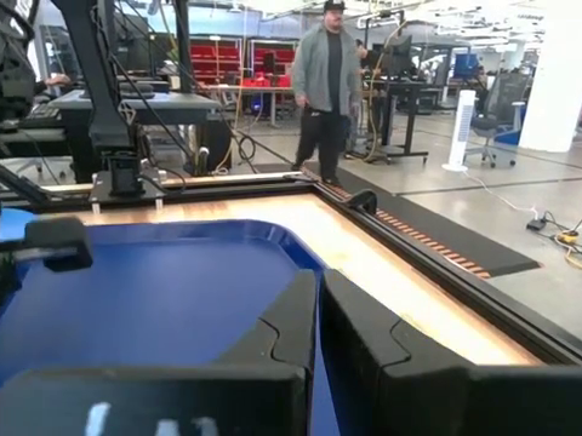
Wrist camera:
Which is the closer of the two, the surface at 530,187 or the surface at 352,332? surface at 352,332
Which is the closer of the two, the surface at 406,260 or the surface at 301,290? surface at 301,290
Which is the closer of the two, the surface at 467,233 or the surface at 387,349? surface at 387,349
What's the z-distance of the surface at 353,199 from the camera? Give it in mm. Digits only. 714
